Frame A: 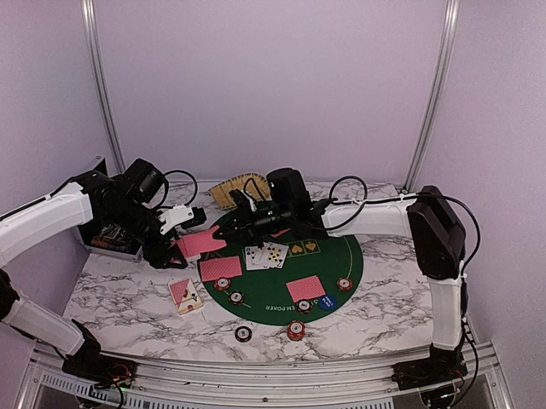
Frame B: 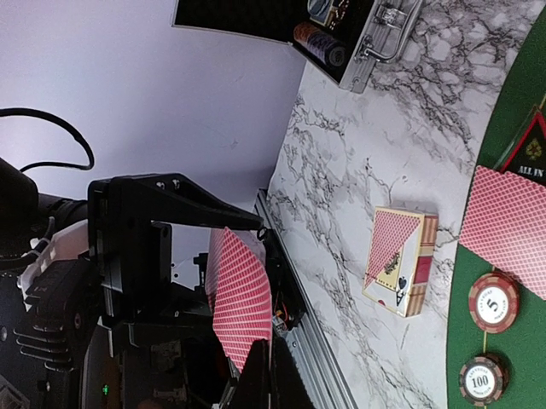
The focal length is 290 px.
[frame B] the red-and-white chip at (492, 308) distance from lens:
150 mm
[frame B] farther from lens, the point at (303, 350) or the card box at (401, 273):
the point at (303, 350)
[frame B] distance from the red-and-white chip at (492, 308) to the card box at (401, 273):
90 mm
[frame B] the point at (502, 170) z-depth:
158 mm
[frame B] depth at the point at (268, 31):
435 mm
